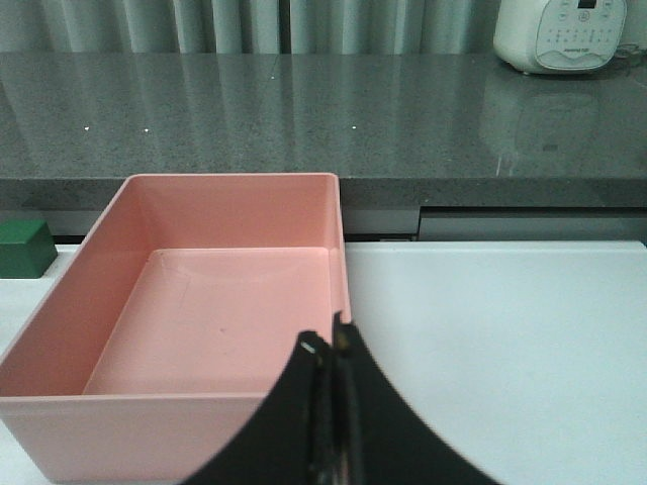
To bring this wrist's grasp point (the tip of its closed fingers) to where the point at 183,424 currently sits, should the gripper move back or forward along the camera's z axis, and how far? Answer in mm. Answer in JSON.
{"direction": "forward", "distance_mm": 211}

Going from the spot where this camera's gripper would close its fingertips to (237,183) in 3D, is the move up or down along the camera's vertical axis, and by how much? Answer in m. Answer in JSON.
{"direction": "up", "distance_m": 0.086}

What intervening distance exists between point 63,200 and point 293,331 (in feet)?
1.076

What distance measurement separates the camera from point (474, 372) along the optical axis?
45.7 centimetres

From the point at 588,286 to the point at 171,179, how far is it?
485 millimetres

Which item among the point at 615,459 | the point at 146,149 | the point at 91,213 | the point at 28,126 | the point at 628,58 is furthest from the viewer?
the point at 628,58

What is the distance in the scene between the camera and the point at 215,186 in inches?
22.49

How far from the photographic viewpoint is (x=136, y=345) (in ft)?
1.577

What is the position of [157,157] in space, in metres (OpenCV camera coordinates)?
(-0.207, -0.094, 0.635)

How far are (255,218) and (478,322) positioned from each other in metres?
0.277

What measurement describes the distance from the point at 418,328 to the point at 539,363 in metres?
0.114

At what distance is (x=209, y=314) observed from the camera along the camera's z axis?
0.518m

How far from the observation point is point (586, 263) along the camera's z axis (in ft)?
1.966

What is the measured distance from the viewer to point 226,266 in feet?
1.931

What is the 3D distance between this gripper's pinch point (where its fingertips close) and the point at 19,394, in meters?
0.325

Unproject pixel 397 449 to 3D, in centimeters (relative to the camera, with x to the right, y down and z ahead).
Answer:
(1.1, 3.0, 6.9)

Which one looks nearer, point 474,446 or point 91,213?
point 474,446

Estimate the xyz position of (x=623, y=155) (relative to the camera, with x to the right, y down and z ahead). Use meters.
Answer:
(0.387, -0.097, 0.642)

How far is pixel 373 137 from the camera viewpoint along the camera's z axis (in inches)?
27.33

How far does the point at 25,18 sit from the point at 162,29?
0.298 meters

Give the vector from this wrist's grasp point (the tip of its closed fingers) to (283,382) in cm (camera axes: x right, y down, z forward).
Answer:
(-1.0, -0.5, -2.8)

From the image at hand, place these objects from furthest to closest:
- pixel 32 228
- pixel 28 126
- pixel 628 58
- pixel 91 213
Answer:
pixel 628 58
pixel 28 126
pixel 91 213
pixel 32 228

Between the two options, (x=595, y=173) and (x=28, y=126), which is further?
(x=28, y=126)

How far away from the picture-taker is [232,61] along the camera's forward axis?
1.038 metres

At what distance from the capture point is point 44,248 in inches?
22.94

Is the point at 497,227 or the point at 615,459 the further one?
the point at 497,227

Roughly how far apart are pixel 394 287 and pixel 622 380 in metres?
0.227
